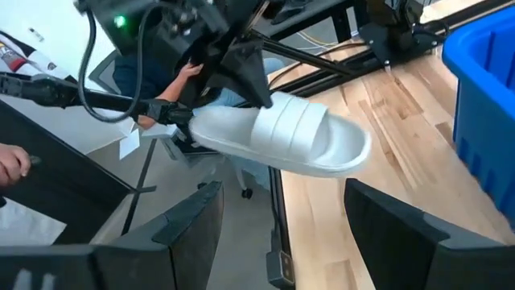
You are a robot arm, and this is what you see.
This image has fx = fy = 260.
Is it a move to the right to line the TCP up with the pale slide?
yes
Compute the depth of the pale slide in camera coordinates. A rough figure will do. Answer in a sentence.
The estimated depth of the pale slide from the camera is 11 inches.
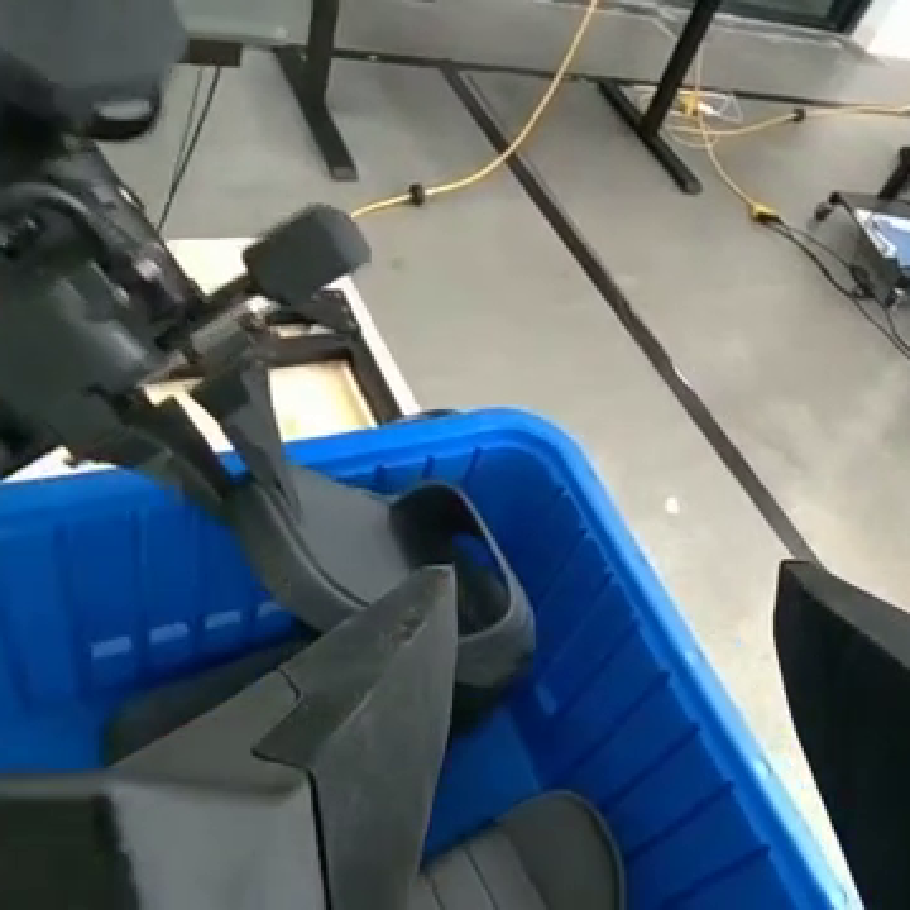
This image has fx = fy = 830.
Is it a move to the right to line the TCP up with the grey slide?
no
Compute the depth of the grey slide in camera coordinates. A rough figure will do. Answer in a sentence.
The estimated depth of the grey slide from the camera is 17 inches.
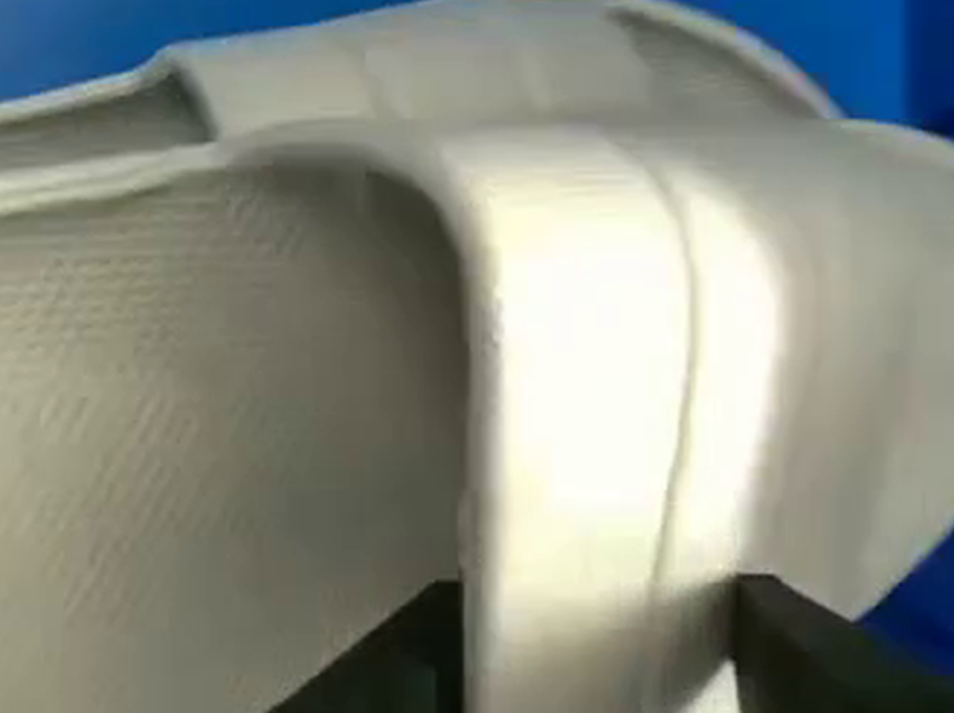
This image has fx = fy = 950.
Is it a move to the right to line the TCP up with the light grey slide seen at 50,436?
no
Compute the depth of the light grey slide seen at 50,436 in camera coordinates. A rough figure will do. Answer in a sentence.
The estimated depth of the light grey slide seen at 50,436 from the camera is 5 inches.
